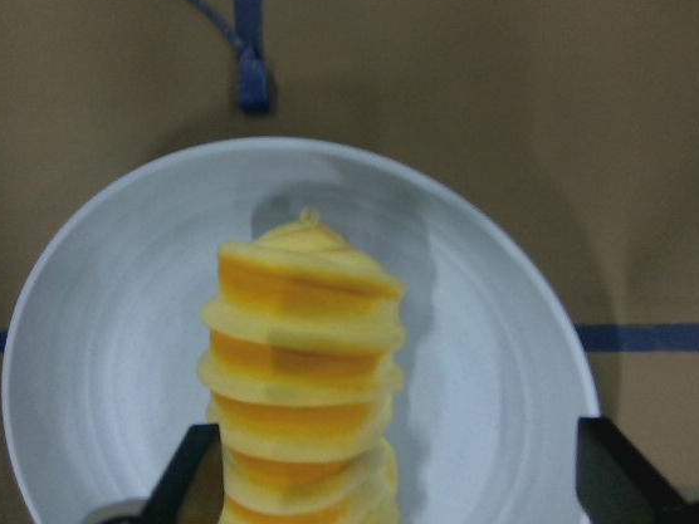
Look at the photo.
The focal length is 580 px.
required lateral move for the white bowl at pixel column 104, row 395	left
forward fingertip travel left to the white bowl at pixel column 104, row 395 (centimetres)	6.7
